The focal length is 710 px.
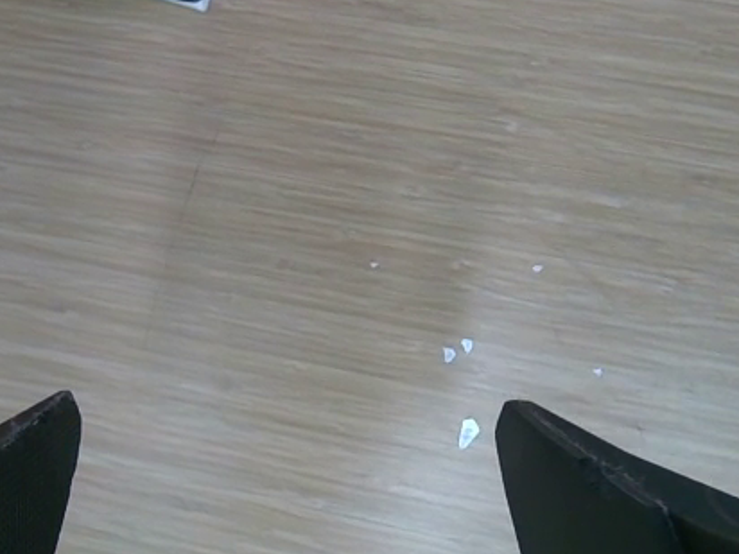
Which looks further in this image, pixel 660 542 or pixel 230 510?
pixel 230 510

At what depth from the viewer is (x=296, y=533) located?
36.3 cm

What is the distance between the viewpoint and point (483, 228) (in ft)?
1.191

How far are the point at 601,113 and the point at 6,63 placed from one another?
0.314m

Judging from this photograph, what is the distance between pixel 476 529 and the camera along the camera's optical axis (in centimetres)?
35.9

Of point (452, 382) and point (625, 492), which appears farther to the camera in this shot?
point (452, 382)

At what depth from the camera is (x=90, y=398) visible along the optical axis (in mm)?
369

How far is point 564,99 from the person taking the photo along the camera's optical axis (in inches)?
14.31

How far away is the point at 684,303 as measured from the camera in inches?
14.10

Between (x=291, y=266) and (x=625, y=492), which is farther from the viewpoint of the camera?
(x=291, y=266)

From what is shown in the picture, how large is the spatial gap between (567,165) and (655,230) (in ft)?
0.175

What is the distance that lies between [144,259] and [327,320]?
4.07 inches

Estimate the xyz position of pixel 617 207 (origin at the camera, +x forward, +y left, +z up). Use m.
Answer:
(0.361, -0.122, 0.034)

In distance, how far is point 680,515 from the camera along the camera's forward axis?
0.283ft

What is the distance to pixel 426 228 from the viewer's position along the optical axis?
1.196 feet

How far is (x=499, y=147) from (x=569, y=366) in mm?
115

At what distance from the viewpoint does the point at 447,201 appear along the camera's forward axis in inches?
14.34

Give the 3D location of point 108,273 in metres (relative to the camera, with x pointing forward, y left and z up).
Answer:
(0.370, 0.141, 0.002)

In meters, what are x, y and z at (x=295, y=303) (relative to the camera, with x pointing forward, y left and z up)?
(0.366, 0.039, -0.014)

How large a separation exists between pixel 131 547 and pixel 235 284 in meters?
0.156

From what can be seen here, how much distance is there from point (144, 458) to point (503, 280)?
0.211 metres
